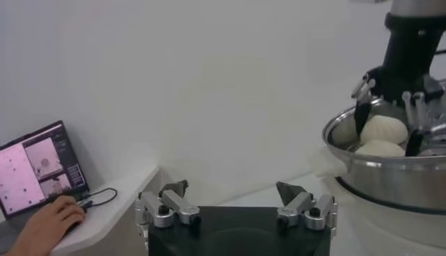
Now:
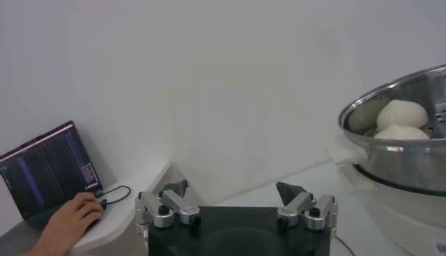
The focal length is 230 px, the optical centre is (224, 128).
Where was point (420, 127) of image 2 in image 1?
[399, 144]
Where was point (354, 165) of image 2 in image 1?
[335, 178]
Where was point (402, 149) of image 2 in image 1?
[380, 165]
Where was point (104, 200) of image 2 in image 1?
[90, 201]
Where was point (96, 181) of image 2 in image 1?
[83, 182]
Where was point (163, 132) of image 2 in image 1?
[153, 136]
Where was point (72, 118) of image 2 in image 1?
[61, 118]
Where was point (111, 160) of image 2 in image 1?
[99, 162]
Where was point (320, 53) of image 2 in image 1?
[311, 66]
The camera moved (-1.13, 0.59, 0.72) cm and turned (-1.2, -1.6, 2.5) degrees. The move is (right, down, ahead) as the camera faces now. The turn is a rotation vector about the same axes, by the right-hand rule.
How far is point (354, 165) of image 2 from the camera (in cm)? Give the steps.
Same point in image 1: (335, 178)
Lens distortion: small
Corrected for the turn = (335, 178) rotated by (1.2, 1.6, -2.5) degrees = (345, 169)
Shift in x = 345 - 354 = -9 px, too small to triangulate
Depth ≈ 39.3 cm
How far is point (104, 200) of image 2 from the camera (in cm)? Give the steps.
Same point in image 1: (90, 201)
Lens distortion: small
Corrected for the turn = (90, 201) rotated by (1.2, 1.6, -2.5) degrees = (102, 200)
Shift in x = 102 - 104 = -2 px, too small to triangulate
Depth ≈ 63.6 cm
